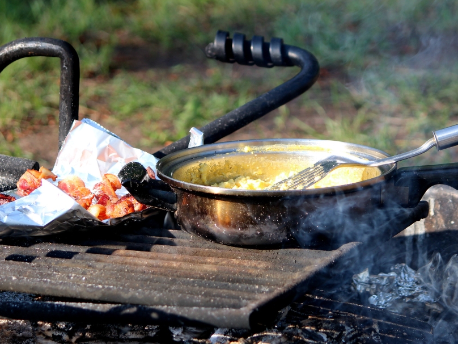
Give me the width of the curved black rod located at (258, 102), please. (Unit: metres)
0.022 m
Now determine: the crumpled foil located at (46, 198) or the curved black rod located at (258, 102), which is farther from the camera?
the curved black rod
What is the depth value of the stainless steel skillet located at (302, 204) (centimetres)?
65.4 cm
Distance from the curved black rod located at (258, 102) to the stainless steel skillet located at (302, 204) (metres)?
0.302 m
